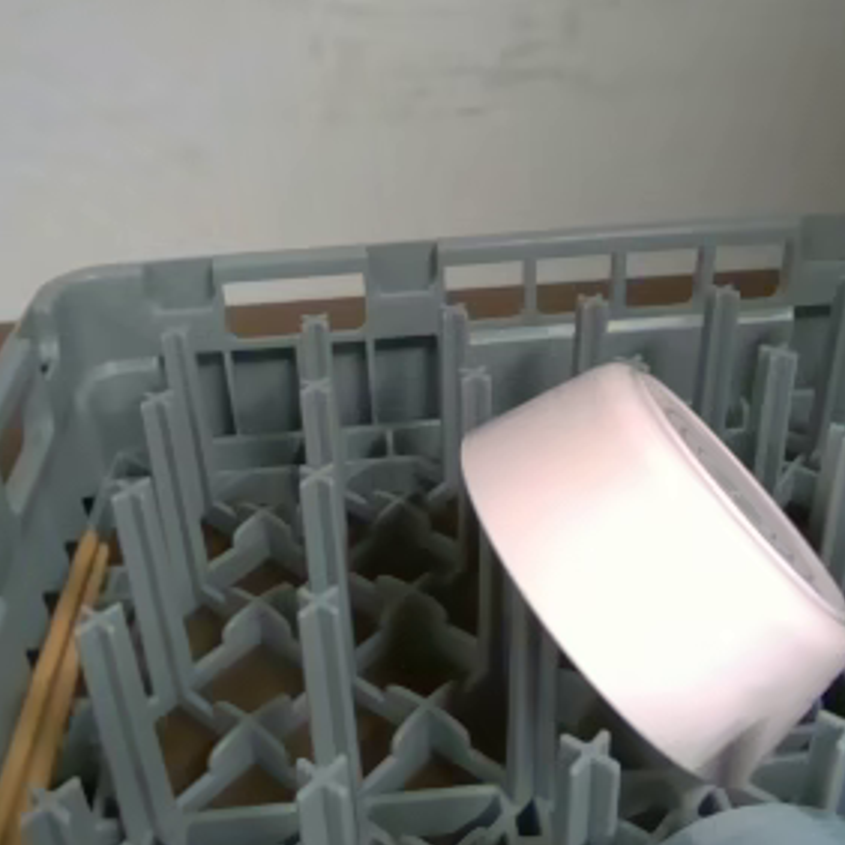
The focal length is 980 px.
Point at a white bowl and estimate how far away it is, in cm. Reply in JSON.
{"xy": [675, 582], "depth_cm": 22.0}
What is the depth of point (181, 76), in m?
0.565
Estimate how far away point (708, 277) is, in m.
0.433
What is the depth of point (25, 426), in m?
0.355
